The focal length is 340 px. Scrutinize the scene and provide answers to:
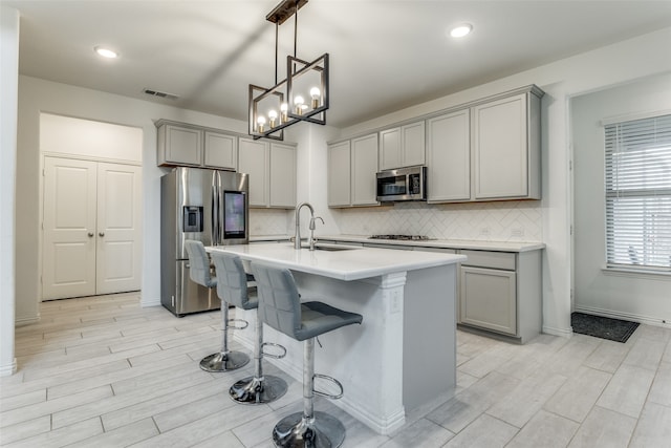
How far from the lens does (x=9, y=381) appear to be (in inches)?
95.2

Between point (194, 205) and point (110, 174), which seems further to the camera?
point (110, 174)

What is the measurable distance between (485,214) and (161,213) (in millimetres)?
4017

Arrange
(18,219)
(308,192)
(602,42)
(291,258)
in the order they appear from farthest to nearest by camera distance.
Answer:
(308,192) > (18,219) > (602,42) > (291,258)

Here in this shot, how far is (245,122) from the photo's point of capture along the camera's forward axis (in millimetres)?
5344

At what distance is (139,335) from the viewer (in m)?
3.40

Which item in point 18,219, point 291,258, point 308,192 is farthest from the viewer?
point 308,192

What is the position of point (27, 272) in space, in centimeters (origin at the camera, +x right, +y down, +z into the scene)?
(-331, 52, 370)

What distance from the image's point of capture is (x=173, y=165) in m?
4.45

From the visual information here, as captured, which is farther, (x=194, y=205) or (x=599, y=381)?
(x=194, y=205)

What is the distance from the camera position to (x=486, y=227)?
3869 mm

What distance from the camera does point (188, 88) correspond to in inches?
159

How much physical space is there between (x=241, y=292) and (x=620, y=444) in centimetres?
220

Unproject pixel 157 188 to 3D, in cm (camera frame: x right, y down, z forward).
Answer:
(-234, -47, 452)

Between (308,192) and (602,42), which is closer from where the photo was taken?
(602,42)

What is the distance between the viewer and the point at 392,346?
1.84 meters

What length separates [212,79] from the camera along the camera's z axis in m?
3.78

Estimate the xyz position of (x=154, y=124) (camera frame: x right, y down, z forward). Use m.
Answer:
(-2.35, -1.29, 4.46)

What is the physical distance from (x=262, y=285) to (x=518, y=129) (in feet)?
9.53

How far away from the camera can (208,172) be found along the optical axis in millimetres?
4215

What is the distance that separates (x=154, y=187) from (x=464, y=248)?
3867 mm

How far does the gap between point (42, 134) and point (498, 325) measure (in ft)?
20.8

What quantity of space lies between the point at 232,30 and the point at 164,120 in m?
1.98
